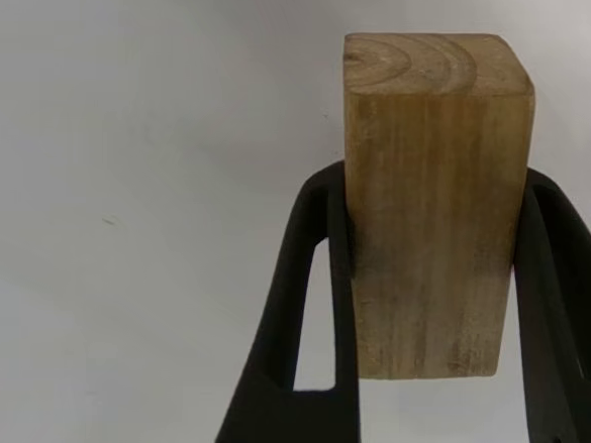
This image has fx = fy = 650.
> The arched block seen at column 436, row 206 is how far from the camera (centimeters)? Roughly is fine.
11 cm
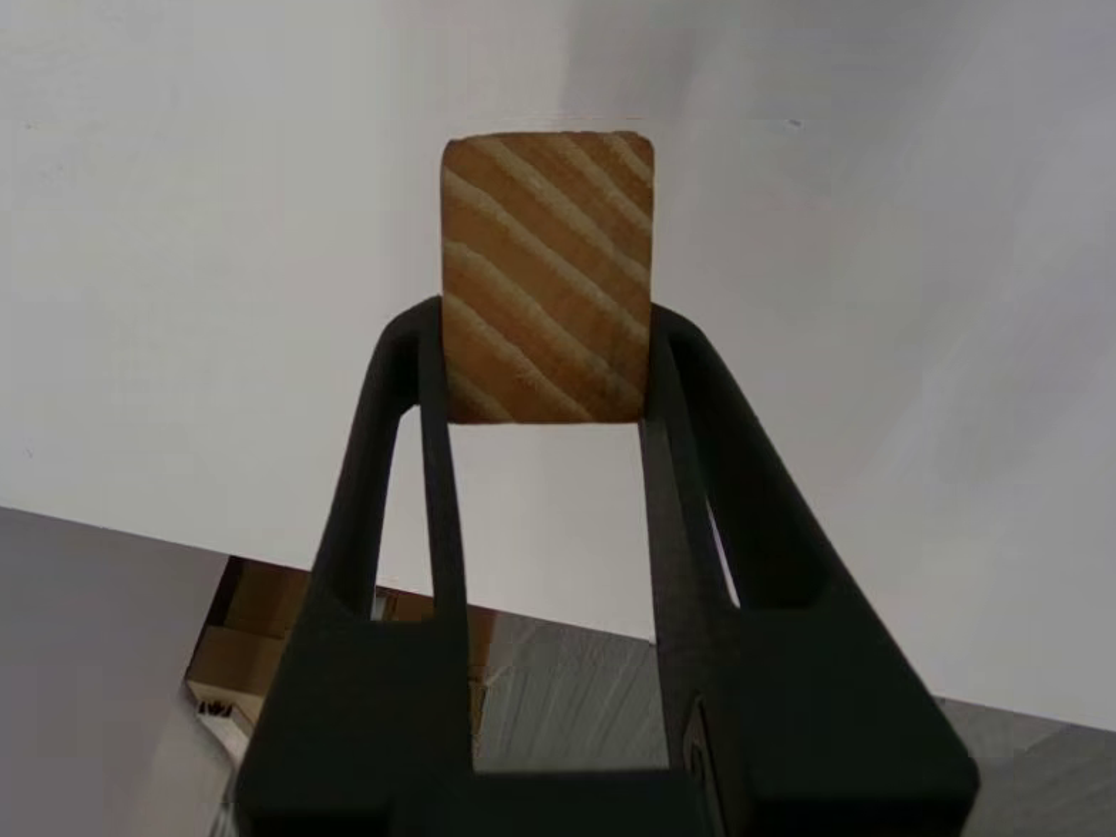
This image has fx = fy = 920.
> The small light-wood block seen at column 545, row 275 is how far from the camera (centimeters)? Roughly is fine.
11 cm
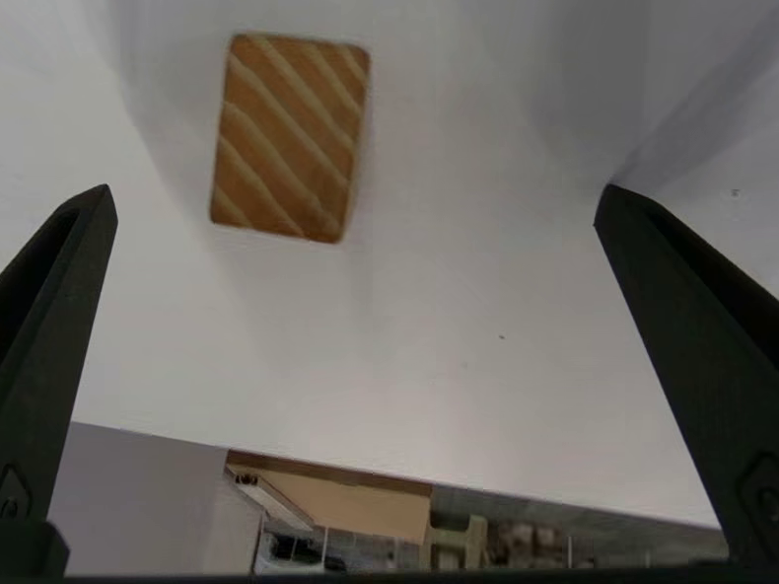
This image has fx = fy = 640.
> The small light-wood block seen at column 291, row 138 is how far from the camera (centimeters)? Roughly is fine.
12 cm
